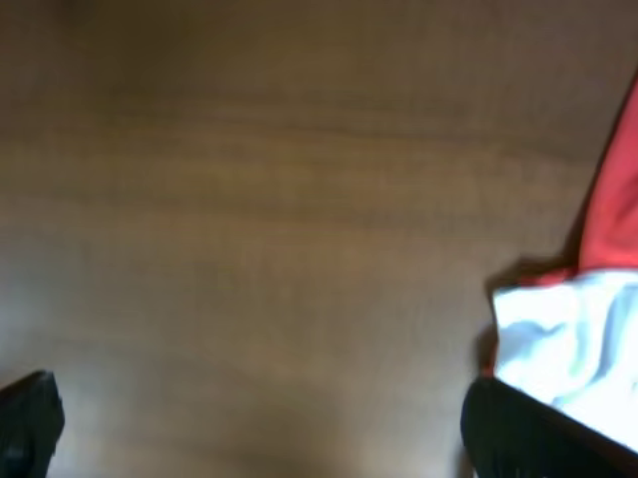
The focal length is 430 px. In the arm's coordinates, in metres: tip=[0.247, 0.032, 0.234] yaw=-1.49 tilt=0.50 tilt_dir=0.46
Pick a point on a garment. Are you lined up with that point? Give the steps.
Garment: pixel (594, 327)
Going straight down, the gripper lands at: (327, 294)
Offset right in the picture ≈ 0.172 m
Offset up in the picture ≈ -0.015 m
Picture right, in the arm's axes = (cos(yaw), sin(yaw)) = (cos(-1.49), sin(-1.49)) = (0.081, -0.997)
Picture up, in the arm's axes = (-sin(yaw), cos(yaw)) = (0.997, 0.081)
Move = offset right × picture right + offset up × picture up = 0.172 × (0.081, -0.997) + (-0.015) × (0.997, 0.081) = (-0.001, -0.173) m
Goal = tip + move = (0.247, 0.032) + (-0.001, -0.173) = (0.246, -0.141) m
Length of the move = √((-0.001)² + (-0.173)²) = 0.173 m
Lined up (within 0.02 m)? 0.173 ≥ 0.02, so no
